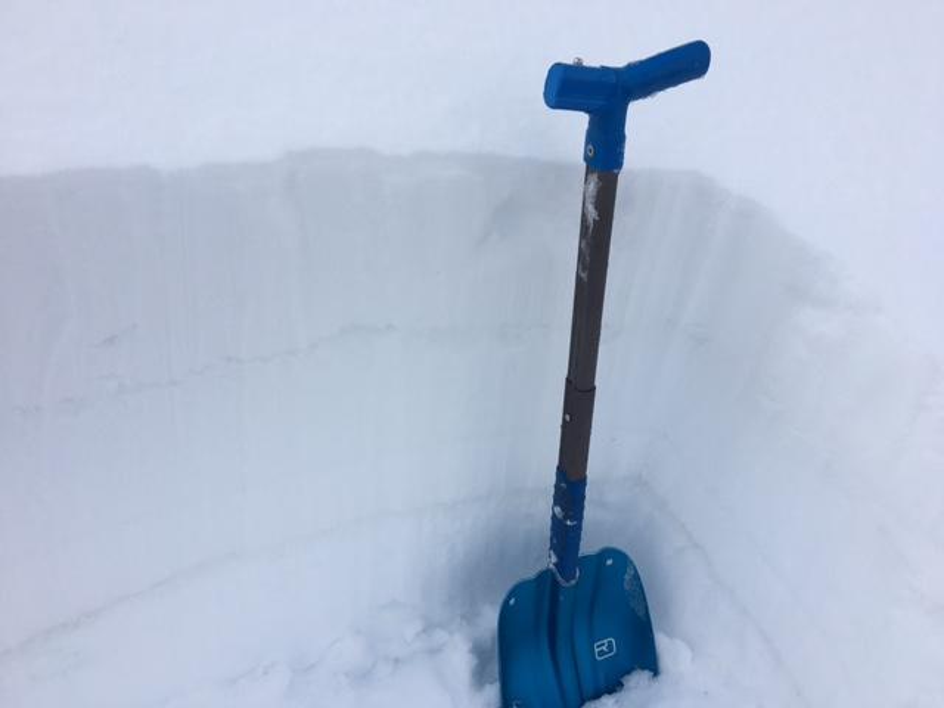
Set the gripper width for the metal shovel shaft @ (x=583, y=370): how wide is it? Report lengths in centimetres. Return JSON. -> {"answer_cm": 2.6}
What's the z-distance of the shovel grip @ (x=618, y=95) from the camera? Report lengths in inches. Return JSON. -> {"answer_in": 38.8}
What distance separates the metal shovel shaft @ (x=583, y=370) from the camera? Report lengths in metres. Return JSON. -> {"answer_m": 1.125}
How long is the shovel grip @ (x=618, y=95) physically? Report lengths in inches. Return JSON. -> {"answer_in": 5.8}
